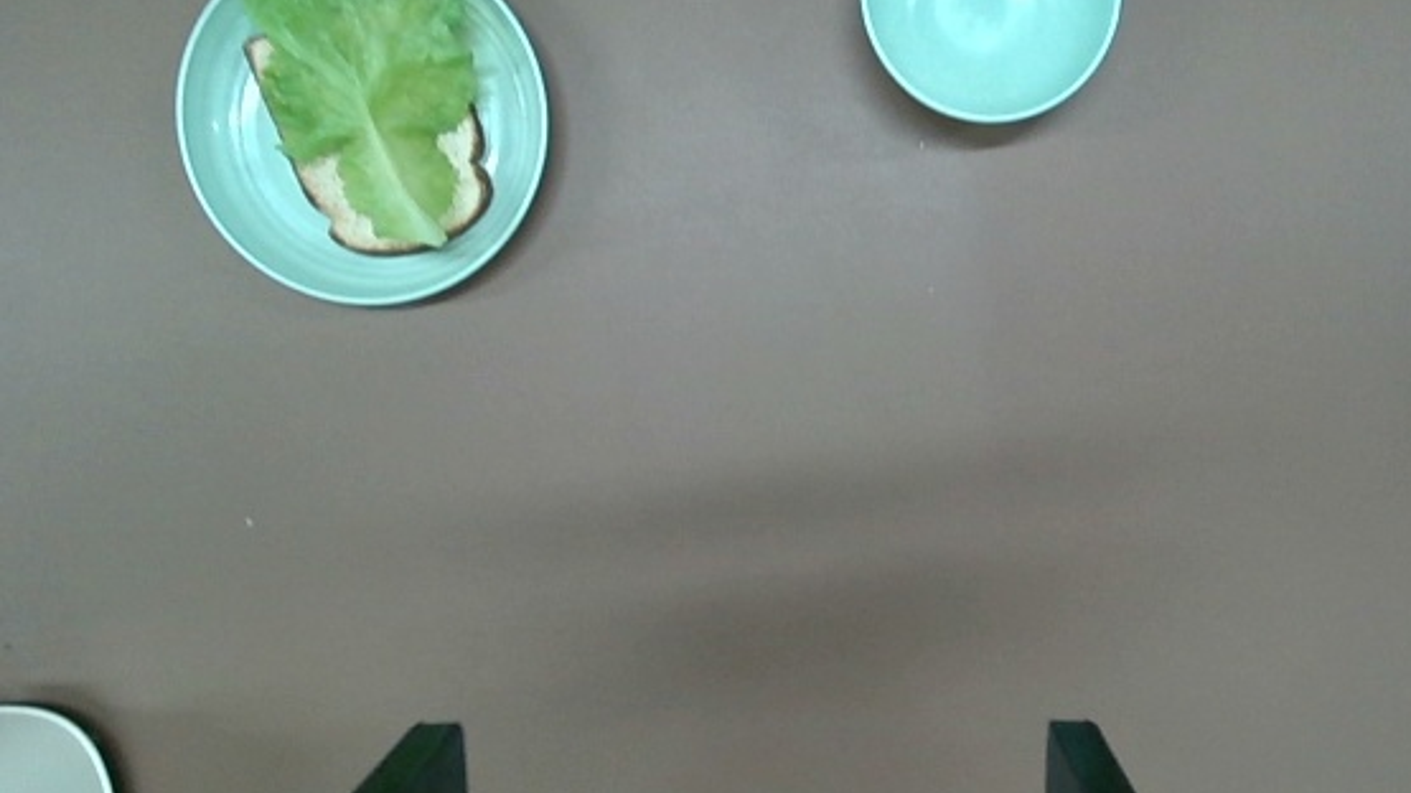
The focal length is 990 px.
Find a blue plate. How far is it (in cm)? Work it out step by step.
Pixel: (245, 184)
Edge pixels: (176, 116), (547, 116)
Apparent size = 547 - 176 = 371 px
Physical size ≈ 20.5 cm
Depth = focal length × physical size / apparent size = 990 × 20.5 / 371 = 54.7 cm
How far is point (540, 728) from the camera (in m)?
0.58
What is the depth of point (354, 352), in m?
0.56
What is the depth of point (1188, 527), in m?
0.58
